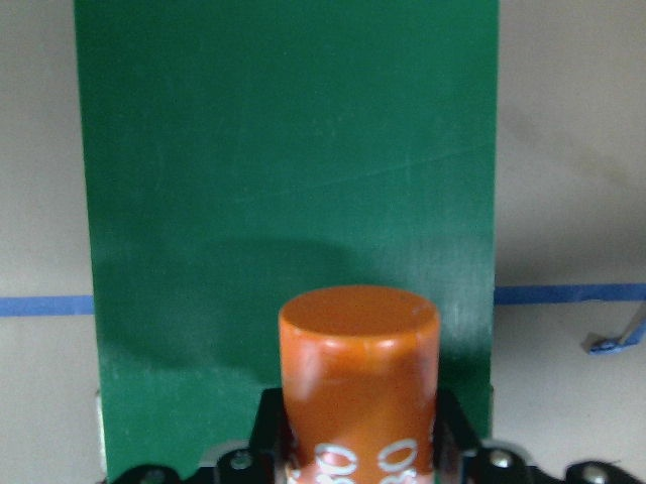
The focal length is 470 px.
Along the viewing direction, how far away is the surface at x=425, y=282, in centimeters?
17.6 centimeters

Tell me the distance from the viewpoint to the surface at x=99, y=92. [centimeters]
16.1 centimeters

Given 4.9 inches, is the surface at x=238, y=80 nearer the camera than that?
No

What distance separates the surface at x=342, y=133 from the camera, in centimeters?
16.9 centimeters

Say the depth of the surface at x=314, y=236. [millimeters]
172 millimeters

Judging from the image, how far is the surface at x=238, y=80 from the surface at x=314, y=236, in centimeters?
6.2 centimeters

